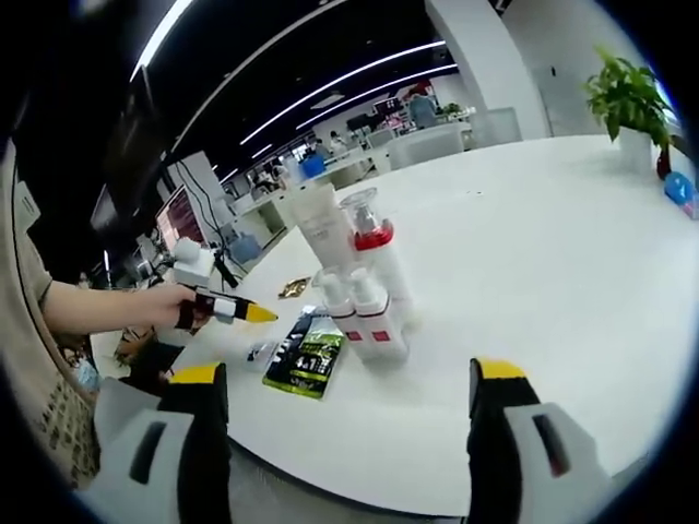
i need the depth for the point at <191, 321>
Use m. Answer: It's 0.303m away.
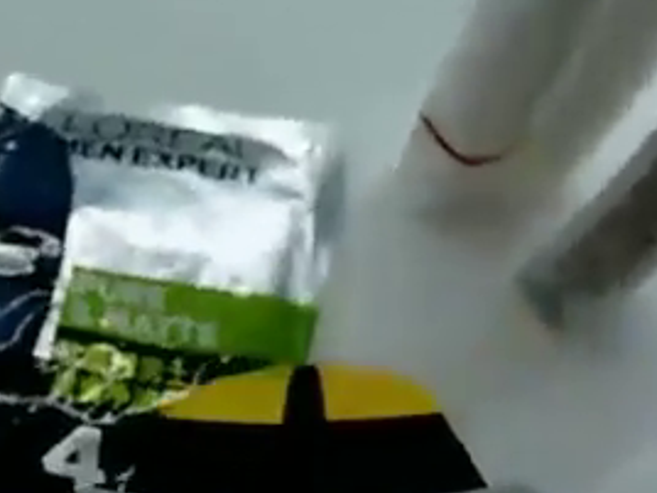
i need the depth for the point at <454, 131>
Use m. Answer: It's 0.139m away.
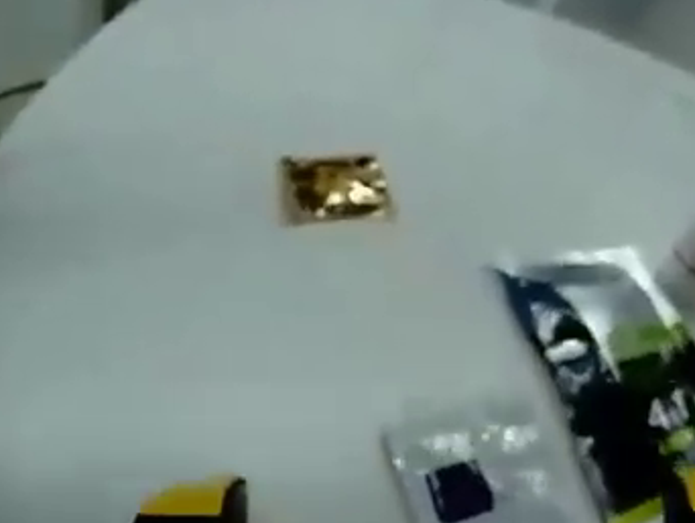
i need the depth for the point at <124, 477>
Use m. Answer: It's 0.132m away.
